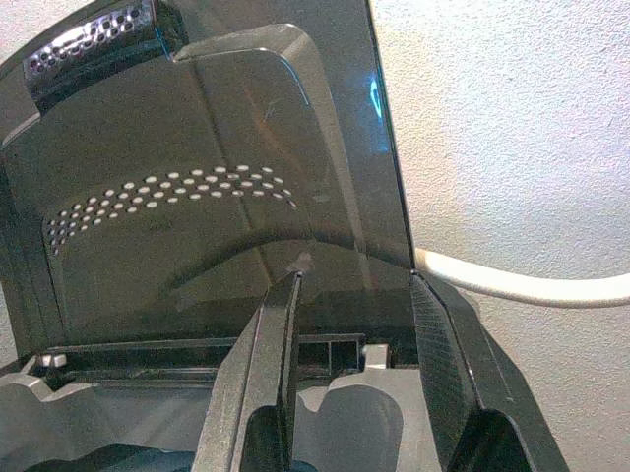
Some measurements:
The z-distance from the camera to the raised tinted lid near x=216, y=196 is 31.4 cm.
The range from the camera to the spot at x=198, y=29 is 26.5 cm.
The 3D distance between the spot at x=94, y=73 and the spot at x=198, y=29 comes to 9.4 cm.
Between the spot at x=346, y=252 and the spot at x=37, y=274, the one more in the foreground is the spot at x=346, y=252.
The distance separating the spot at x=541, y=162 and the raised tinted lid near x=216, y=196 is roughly 33.3 cm.
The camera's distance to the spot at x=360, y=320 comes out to 28.1 cm.
